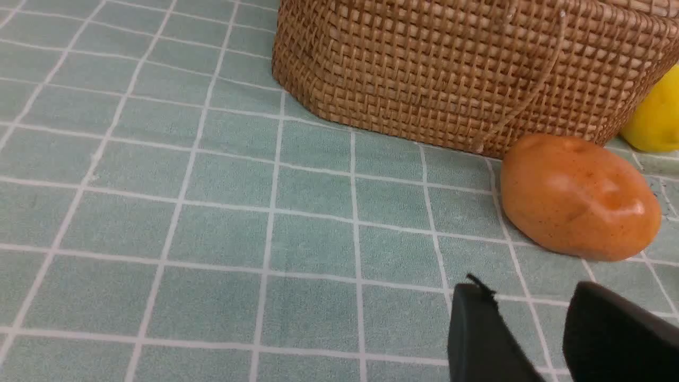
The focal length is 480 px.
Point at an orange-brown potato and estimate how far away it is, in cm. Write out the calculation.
Location: (581, 205)
Edge pixels: (568, 254), (592, 143)
Size in the image = √((592 − 568)² + (254 − 143)²) = 114 px
True size ≈ 6.9 cm
Depth = focal length × true size / size in the image = 480 × 6.9 / 114 = 29.1 cm
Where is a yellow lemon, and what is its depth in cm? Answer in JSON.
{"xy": [649, 131], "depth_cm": 37.3}
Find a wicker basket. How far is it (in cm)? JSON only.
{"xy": [458, 75], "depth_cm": 29.9}
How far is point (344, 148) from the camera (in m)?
0.34
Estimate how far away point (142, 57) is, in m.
0.36
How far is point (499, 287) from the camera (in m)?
0.28
